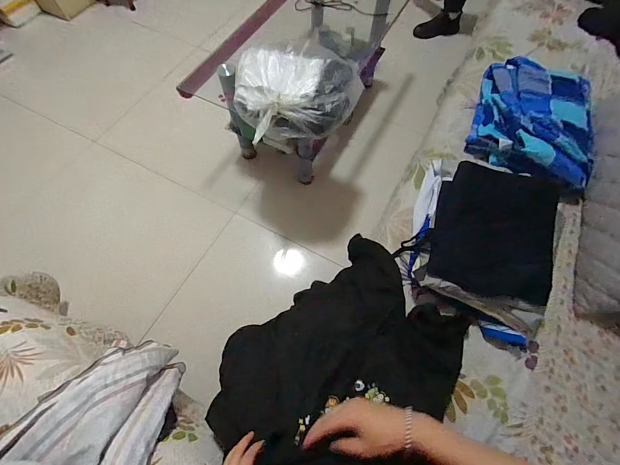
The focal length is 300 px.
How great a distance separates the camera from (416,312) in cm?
64.9

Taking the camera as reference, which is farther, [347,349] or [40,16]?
[40,16]

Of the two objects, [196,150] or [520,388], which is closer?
[520,388]

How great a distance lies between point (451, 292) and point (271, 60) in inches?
31.25

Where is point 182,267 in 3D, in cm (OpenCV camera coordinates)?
(-50.4, 13.8, 118.4)

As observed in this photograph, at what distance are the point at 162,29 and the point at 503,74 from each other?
228.3 cm

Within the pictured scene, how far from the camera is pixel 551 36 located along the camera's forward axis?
3.655 ft

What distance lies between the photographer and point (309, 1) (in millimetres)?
1253

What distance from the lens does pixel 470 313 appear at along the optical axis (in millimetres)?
646

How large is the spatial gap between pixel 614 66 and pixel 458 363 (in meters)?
1.182

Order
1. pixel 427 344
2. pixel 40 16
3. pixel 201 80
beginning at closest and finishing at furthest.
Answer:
pixel 427 344, pixel 201 80, pixel 40 16

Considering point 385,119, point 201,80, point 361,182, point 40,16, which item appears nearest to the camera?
point 201,80

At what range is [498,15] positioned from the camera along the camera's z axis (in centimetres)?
121.9

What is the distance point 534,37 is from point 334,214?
3.280 ft

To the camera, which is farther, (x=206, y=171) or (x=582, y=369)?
(x=206, y=171)

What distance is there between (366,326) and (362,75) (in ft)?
3.865

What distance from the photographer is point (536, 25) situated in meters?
1.134

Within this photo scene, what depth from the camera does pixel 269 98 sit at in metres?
0.875

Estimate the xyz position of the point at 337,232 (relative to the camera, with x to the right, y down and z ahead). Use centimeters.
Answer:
(12.7, 0.1, 136.5)

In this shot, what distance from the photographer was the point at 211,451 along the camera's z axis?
23.89 inches

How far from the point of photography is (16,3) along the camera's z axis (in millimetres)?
1773

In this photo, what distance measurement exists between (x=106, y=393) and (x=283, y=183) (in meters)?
1.027

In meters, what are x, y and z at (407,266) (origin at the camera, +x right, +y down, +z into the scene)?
(0.231, 0.081, 0.711)
